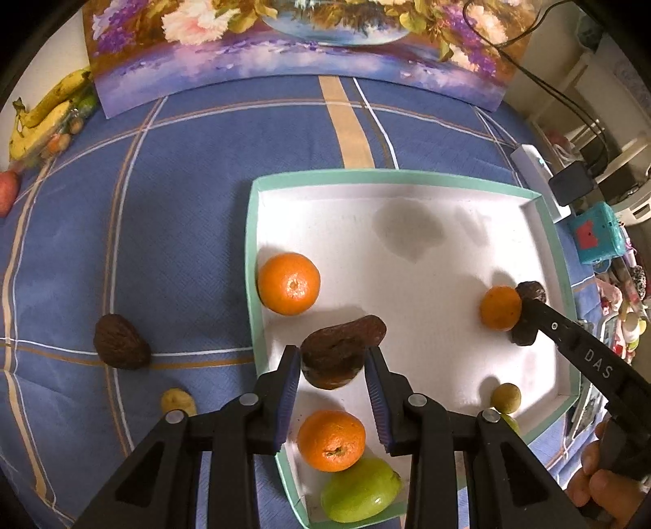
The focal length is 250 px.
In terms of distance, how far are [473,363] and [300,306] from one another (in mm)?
139

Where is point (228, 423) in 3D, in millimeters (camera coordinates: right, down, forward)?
(-29, 41, 61)

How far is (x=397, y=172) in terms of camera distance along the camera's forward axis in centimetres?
15.9

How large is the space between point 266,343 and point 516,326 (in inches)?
7.67

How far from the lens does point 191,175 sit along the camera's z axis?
0.542ft

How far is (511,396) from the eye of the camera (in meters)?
0.140

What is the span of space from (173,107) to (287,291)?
0.846ft

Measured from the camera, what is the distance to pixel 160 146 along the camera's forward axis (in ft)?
0.551

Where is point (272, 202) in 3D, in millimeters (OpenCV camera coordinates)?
(-39, -58, 163)

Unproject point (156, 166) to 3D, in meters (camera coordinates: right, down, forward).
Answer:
(-0.153, -0.106, 0.162)

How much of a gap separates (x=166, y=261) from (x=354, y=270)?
5.27 inches

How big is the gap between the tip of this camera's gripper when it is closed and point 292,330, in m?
0.032

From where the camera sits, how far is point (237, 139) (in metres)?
0.178

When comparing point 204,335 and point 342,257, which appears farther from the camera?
point 342,257

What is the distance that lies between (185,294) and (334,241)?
0.108 m

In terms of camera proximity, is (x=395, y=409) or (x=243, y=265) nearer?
(x=395, y=409)

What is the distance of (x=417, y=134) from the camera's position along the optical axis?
211 mm

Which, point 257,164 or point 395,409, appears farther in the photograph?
point 257,164

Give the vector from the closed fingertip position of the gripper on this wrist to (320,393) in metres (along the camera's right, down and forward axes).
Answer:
(-0.005, 0.032, 0.015)

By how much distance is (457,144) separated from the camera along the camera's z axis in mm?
224

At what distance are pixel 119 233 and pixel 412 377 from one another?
250mm

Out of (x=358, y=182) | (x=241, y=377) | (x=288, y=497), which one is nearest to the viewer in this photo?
(x=288, y=497)

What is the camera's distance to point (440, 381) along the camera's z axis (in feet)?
0.515

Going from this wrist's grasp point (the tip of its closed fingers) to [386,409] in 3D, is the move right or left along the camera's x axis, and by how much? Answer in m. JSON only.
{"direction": "right", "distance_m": 0.019}

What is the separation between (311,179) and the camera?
0.503 feet

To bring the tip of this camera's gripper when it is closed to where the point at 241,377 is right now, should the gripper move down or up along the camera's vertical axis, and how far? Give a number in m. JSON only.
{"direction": "down", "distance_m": 0.022}

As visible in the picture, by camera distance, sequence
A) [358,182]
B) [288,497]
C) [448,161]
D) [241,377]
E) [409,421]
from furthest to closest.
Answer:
[448,161], [358,182], [241,377], [288,497], [409,421]
